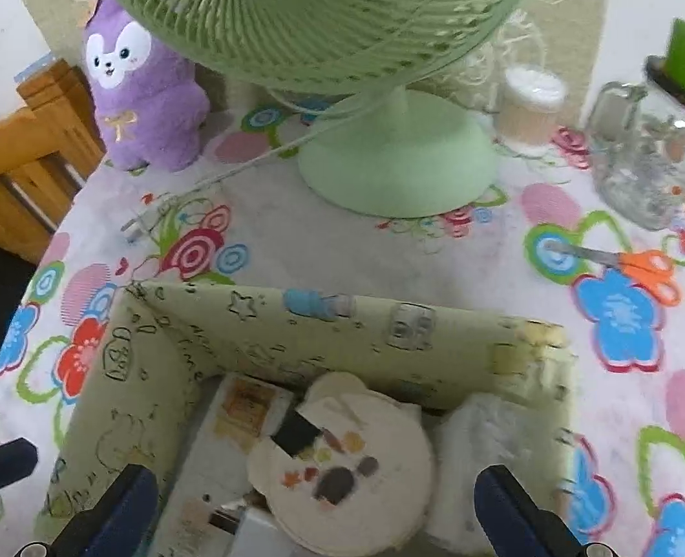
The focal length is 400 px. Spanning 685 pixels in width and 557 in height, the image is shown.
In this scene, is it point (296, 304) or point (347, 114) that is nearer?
point (296, 304)

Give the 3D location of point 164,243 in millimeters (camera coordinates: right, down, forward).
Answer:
(-151, -34, 317)

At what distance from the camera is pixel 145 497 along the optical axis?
0.282 feet

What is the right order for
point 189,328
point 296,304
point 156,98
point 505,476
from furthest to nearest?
point 156,98, point 189,328, point 296,304, point 505,476

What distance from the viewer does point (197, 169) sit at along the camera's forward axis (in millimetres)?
372

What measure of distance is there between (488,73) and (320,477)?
1.287ft

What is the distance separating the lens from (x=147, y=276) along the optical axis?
0.979ft

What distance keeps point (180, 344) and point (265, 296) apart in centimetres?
7.6

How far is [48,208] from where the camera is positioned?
548mm

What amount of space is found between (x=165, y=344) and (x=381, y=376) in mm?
109

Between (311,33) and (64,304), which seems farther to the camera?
(64,304)

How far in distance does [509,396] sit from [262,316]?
0.107 metres

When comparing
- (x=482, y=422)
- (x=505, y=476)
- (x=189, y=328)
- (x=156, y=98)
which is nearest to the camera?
(x=505, y=476)

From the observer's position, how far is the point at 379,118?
30.5cm

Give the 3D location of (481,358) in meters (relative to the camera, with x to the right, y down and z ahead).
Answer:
(0.053, 0.029, 0.143)

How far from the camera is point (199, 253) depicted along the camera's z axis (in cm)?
30.5

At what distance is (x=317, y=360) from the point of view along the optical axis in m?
0.175

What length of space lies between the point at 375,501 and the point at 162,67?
0.373 m

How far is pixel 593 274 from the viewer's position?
0.258m

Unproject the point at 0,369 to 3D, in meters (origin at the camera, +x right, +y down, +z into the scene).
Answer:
(-0.326, 0.068, 0.268)

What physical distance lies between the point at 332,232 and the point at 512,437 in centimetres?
20.7

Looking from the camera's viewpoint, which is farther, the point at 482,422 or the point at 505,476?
the point at 482,422

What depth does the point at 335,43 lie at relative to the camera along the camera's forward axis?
16.4 centimetres
